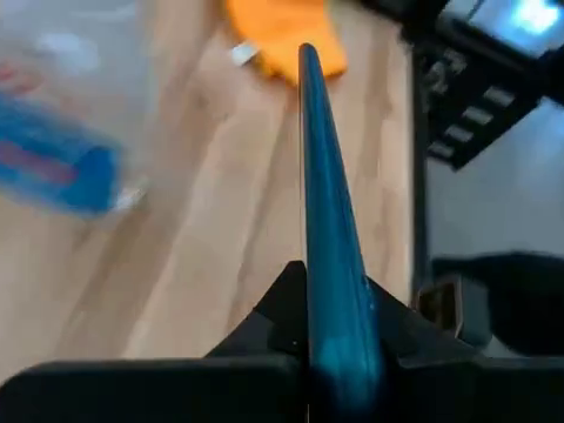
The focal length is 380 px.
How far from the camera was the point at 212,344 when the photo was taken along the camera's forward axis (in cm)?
23.9

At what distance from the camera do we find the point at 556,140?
1956mm

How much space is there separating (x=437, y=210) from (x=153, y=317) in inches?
52.01

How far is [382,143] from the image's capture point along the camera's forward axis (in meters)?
0.390

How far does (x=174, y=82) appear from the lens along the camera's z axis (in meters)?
0.338

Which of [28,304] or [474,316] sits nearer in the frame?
[28,304]

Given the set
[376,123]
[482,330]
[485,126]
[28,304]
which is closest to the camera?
[28,304]

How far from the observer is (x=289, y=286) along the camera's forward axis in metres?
0.087

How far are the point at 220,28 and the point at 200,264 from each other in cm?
26.2

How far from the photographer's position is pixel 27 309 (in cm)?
21.5

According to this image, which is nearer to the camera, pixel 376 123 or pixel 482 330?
pixel 482 330

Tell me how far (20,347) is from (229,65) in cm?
28.8

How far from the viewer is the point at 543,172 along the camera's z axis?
1.760 meters

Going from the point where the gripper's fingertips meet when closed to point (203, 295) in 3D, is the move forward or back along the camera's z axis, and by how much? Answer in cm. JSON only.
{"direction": "forward", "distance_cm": 14.3}

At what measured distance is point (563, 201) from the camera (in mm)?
1693

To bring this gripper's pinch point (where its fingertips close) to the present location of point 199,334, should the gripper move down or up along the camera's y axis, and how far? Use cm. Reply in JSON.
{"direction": "down", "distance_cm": 5.7}

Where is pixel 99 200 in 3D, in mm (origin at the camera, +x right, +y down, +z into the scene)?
(-124, -8, 260)

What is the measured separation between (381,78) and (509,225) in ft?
4.310

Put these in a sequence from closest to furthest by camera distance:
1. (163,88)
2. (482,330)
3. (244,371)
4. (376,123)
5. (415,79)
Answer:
(244,371) → (482,330) → (163,88) → (376,123) → (415,79)

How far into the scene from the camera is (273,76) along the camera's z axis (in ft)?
1.265

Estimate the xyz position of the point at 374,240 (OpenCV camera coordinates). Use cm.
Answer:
(7.9, 2.5, 32.5)

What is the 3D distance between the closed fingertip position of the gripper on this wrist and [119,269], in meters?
0.177

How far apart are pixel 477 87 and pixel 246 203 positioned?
17.88 inches

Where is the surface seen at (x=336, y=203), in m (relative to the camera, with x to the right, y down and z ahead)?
(0.013, -0.002, 0.088)

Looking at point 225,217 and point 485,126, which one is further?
point 485,126

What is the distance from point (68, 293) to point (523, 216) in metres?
1.728

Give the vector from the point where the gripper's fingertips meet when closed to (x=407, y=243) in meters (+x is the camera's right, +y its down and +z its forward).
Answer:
(0.099, 0.009, 0.225)
